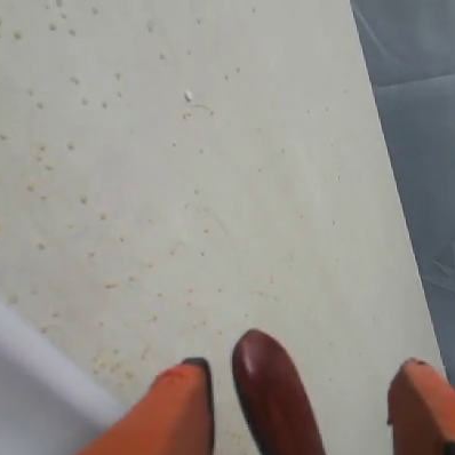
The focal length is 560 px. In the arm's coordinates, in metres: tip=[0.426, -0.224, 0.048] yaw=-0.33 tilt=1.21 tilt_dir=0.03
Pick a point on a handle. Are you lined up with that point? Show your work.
Handle: at (282, 424)
Where the gripper would land if lowered straight down: (91, 373)
Error right in the image ≈ -0.018 m, ignoring height (the point only appears right of the landing spot because of the viewpoint)
Error up in the image ≈ 0.000 m
Image right, in the arm's axes = (cos(yaw), sin(yaw)) = (cos(-0.33), sin(-0.33)) = (0.946, -0.324)
Image up, in the arm's axes = (-sin(yaw), cos(yaw)) = (0.324, 0.946)
Move = error right * image right + error up * image up = -0.018 * (0.946, -0.324) + 0.000 * (0.324, 0.946) = (-0.017, 0.006) m
Goal = tip + move = (0.426, -0.224) + (-0.017, 0.006) = (0.409, -0.218) m
Distance to move = sqrt((-0.017)^2 + 0.006^2) = 0.018 m
Lined up (within 0.02 m)? 0.018 < 0.02, so yes
